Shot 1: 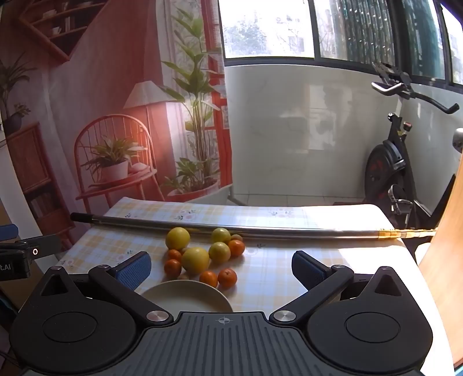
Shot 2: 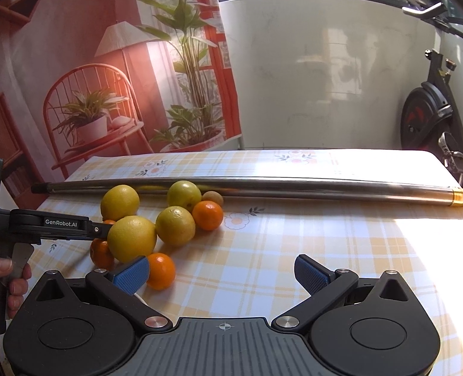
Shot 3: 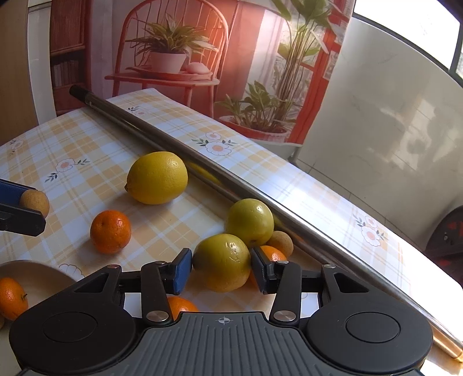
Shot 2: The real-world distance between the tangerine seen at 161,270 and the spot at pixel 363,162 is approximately 35.8 cm.
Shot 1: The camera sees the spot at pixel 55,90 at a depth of 66.4 cm.
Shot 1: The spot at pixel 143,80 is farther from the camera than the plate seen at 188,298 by 51.0 cm.
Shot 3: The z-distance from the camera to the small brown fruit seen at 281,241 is 19.4 cm.
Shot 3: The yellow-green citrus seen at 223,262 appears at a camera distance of 15.1 cm.
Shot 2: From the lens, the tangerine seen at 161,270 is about 20.1 cm away.
